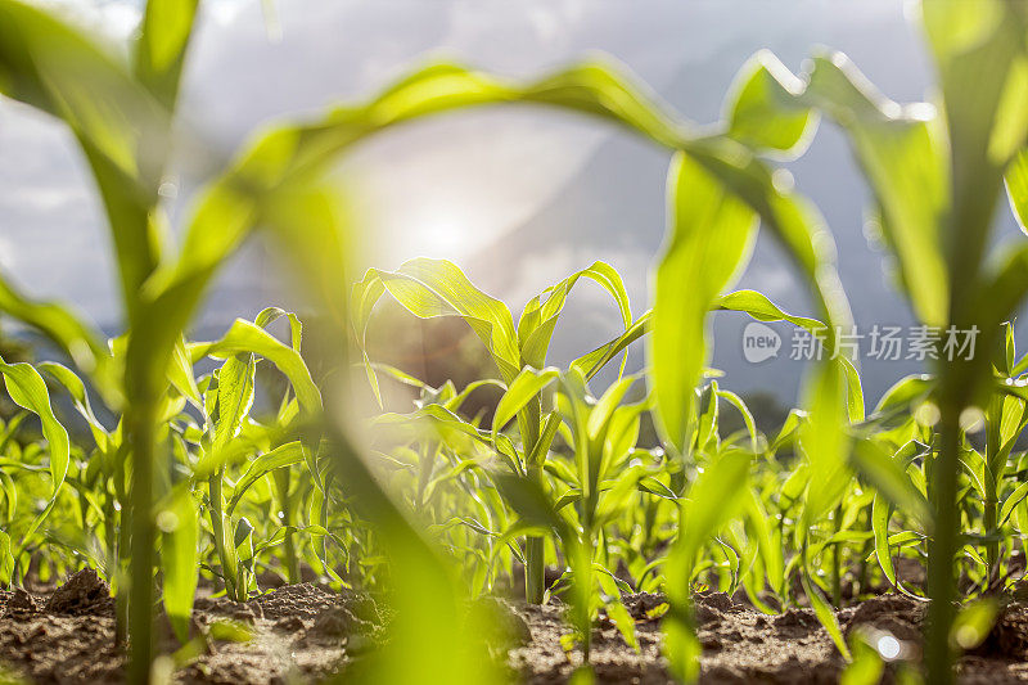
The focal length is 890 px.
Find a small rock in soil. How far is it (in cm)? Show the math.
Location: (81, 596)
Edge pixels: (46, 602), (109, 591)
Apparent span = √((109 - 46)² + (602 - 591)²) = 64 px
Actual span ≈ 6.8 cm
Depth = focal length · actual span / apparent span = 890 · 6.8 / 64 = 94.6 cm
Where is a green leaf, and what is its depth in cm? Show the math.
Location: (706, 276)
Edge pixels: (675, 449), (711, 176)
Apparent span = √((711 - 675)² + (449 - 176)²) = 275 px
Actual span ≈ 15.8 cm
Depth = focal length · actual span / apparent span = 890 · 15.8 / 275 = 51.1 cm
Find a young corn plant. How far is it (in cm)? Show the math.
Location: (504, 351)
Edge pixels: (442, 261), (542, 598)
Apparent span = √((542 - 442)² + (598 - 261)²) = 352 px
Actual span ≈ 33.6 cm
Depth = focal length · actual span / apparent span = 890 · 33.6 / 352 = 85.0 cm
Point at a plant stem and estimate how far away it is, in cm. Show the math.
Location: (536, 476)
Edge pixels: (531, 401), (536, 602)
Apparent span = √((536 - 531)² + (602 - 401)²) = 201 px
Actual span ≈ 20.1 cm
Depth = focal length · actual span / apparent span = 890 · 20.1 / 201 = 89.0 cm
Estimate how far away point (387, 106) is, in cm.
47.1
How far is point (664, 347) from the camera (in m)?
0.504
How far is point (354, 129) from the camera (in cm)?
47.0
